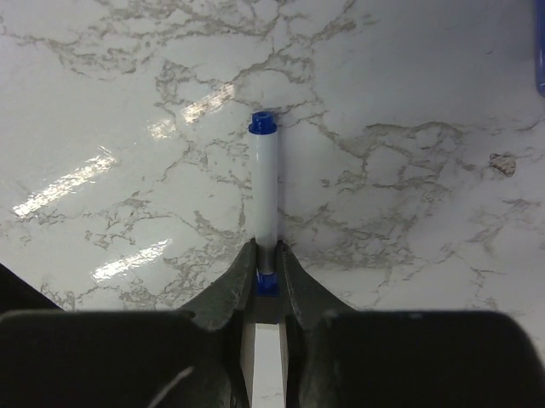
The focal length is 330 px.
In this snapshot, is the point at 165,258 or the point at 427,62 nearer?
the point at 427,62

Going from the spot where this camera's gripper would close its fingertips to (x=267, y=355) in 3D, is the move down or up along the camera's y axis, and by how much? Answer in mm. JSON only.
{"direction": "down", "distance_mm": 72}

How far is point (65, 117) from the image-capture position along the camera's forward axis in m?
0.120

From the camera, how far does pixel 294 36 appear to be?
0.101 metres

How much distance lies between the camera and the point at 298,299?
8.4cm

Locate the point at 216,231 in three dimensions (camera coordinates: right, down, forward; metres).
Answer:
(-0.024, 0.012, 0.148)

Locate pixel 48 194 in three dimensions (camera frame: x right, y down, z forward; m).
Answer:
(-0.095, -0.005, 0.142)

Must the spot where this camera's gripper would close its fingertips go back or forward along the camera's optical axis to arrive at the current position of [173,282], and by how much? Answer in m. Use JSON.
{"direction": "forward", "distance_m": 0.021}

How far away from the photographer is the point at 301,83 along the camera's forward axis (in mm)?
109

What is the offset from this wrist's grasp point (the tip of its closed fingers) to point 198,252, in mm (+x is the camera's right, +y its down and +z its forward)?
(-32, 2, 7)

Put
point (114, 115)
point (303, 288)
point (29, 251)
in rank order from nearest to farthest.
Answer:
point (303, 288), point (114, 115), point (29, 251)

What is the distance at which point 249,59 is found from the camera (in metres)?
0.105

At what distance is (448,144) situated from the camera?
11.7cm

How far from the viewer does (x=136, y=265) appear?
6.44 inches

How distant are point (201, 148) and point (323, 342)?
96 mm

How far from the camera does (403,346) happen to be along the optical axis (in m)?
0.032

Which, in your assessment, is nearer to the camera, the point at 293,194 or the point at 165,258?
the point at 293,194

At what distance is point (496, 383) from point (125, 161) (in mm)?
131

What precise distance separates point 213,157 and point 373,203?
66mm

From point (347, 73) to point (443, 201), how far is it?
2.56 inches

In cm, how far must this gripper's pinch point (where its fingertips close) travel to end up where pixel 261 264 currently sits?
0.7

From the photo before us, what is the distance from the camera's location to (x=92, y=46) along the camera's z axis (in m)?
0.106

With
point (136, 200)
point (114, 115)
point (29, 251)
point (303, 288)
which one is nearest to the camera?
point (303, 288)

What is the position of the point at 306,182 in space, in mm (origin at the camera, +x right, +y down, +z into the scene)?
(14, -9, 130)

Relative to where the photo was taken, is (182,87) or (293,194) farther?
(293,194)

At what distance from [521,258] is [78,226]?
0.200 metres

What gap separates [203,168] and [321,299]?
7.1cm
